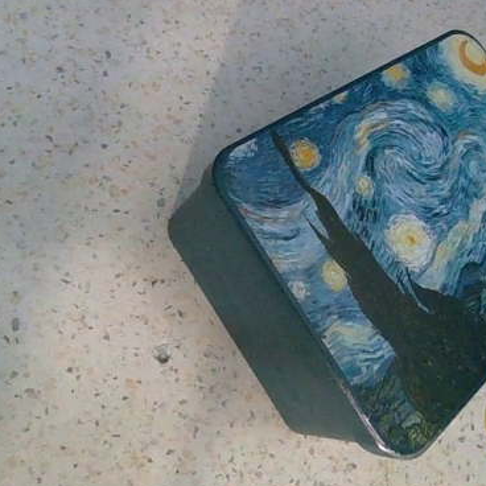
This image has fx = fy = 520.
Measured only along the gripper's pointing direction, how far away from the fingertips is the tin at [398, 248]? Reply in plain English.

10.6 cm ahead.

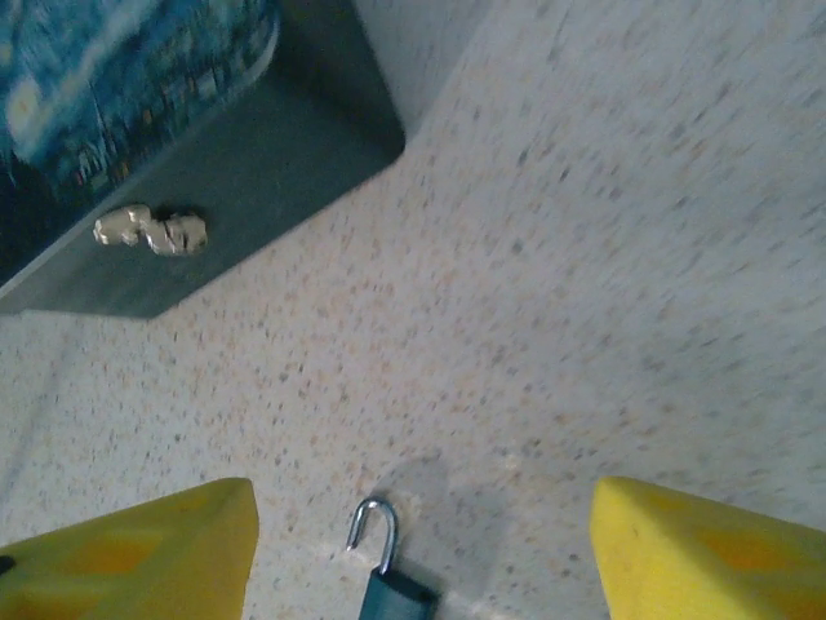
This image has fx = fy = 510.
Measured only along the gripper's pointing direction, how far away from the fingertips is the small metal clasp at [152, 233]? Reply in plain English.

10.5 cm ahead.

